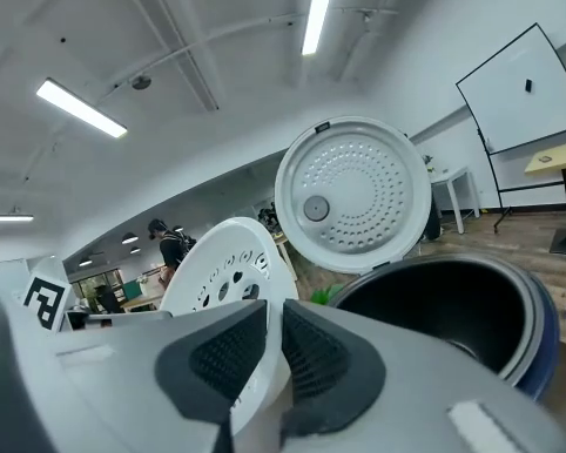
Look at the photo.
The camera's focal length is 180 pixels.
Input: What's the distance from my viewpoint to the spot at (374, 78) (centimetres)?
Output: Approximately 232.4 centimetres.
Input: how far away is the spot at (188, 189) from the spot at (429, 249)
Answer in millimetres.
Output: My estimate is 3701 millimetres.
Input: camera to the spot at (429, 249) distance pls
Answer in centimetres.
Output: Its depth is about 187.1 centimetres.
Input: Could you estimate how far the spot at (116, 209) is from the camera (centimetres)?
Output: Its depth is about 270.5 centimetres.
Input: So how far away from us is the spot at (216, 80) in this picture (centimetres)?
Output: Its depth is about 206.2 centimetres.
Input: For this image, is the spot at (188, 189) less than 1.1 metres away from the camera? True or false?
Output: false
